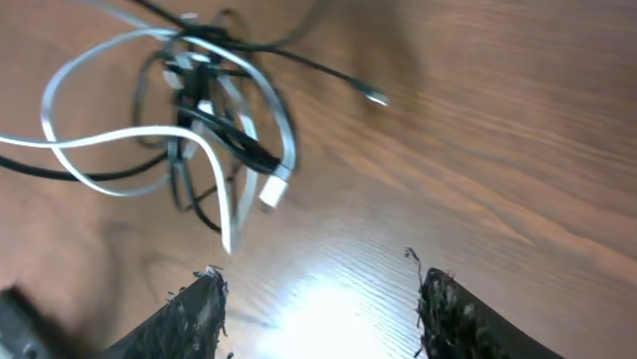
the spot at pixel (80, 205) depth from viewpoint: 51.3 cm
the spot at pixel (153, 330) z distance from camera: 6.5 cm
deeper object, the spot at pixel (551, 29) vs the spot at pixel (156, 324): the spot at pixel (551, 29)
deeper of the spot at pixel (195, 309) and the spot at pixel (297, 334): the spot at pixel (297, 334)
the spot at pixel (62, 115) distance from viewpoint: 55.8 cm
distance between the spot at pixel (551, 29) and the spot at pixel (297, 334): 35.9 cm
